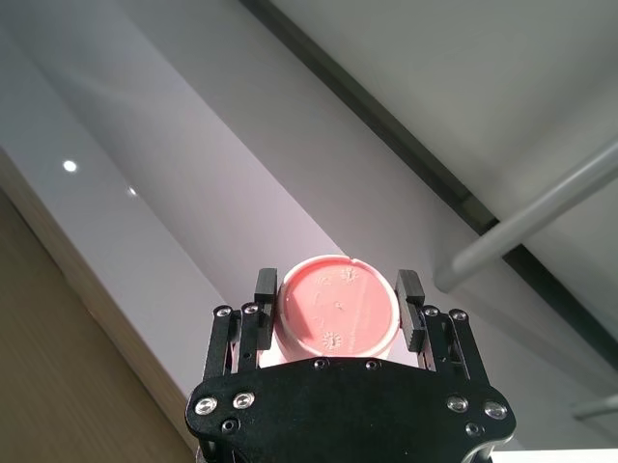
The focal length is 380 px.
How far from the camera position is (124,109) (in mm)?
983

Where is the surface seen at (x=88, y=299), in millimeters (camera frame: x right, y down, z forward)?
(-598, 171, 1013)

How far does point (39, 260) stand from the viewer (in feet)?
3.339

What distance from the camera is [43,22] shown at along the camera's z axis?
1.061 meters

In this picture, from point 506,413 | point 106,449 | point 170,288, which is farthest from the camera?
point 170,288

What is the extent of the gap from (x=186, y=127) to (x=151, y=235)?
401mm

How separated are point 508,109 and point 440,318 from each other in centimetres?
73.1

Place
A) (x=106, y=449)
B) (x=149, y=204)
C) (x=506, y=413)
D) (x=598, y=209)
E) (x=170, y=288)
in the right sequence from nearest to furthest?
(x=506, y=413) → (x=598, y=209) → (x=106, y=449) → (x=170, y=288) → (x=149, y=204)

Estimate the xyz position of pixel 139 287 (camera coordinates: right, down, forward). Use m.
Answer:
(-0.457, 0.139, 1.008)

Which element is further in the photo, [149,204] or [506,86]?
[149,204]

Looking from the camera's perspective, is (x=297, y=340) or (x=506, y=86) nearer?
(x=297, y=340)

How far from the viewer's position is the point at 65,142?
114.9 cm

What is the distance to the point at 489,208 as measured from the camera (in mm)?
870

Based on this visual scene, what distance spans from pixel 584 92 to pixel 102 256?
3.741 ft

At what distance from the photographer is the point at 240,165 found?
0.765 meters

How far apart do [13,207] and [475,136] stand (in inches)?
48.13

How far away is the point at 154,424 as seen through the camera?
931 mm

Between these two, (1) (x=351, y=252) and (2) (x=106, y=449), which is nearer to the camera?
(1) (x=351, y=252)

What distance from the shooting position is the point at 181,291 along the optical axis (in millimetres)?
1036

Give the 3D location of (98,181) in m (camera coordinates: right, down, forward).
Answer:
(-0.633, -0.160, 1.122)

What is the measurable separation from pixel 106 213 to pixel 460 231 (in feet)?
3.125

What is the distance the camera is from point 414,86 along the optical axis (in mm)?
833

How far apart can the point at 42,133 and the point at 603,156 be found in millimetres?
1379
